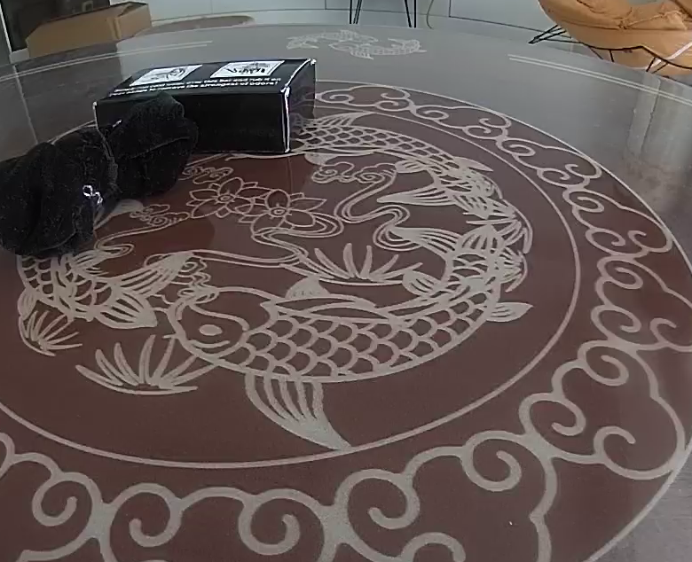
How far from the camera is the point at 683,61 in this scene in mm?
1503

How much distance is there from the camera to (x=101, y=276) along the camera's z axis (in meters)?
0.19

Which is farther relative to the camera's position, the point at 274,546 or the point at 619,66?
the point at 619,66

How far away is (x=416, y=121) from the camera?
0.30 metres

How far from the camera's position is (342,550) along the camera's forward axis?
0.370ft

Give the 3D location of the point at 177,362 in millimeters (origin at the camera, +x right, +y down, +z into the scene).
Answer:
(-51, 23, 158)

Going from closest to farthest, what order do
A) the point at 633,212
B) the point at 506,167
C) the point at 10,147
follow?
the point at 633,212, the point at 506,167, the point at 10,147

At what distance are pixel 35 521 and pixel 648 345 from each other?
0.645 feet

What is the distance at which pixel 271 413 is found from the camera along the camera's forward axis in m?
0.14

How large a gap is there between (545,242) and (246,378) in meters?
0.13

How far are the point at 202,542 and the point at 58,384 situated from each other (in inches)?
2.98

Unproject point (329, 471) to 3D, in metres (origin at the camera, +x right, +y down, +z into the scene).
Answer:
(-0.004, 0.047, 0.129)

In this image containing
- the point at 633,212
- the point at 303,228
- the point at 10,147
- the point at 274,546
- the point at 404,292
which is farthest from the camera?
the point at 10,147

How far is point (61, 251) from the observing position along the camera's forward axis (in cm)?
20.9

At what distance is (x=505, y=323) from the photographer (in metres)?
0.17

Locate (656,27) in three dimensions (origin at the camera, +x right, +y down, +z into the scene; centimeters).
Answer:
(94.7, -87.9, 140.8)

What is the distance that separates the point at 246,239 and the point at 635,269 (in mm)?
153

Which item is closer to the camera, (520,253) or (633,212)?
(520,253)

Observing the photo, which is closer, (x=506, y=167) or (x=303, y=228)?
(x=303, y=228)

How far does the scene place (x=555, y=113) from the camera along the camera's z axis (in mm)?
326

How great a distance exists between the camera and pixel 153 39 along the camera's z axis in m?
0.51

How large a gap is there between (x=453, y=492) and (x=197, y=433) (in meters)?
0.07

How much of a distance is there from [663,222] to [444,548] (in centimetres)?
20.0
